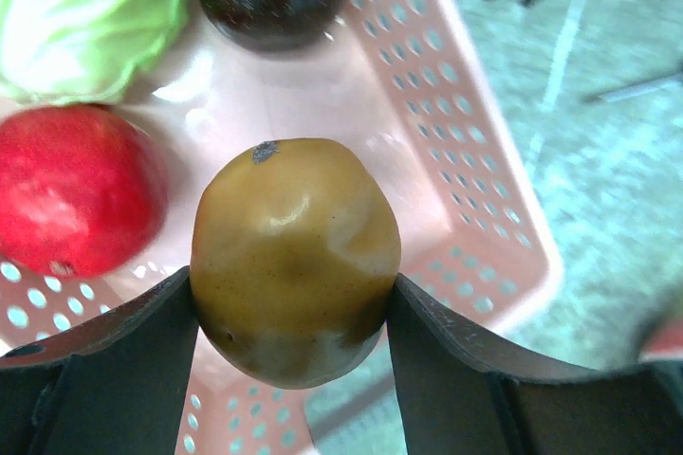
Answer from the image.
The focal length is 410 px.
the cabbage distance to camera (cm):
13
d(the pink basket at [385, 90], the brown round fruit at [295, 244]) (cm):
15
the cabbage at [49, 51] to the red fruit at [72, 194] straight line (cm):
5
more distant of the red fruit at [72, 194] / the pink basket:
pink basket
depth at the brown round fruit at [295, 244] (cm):
11
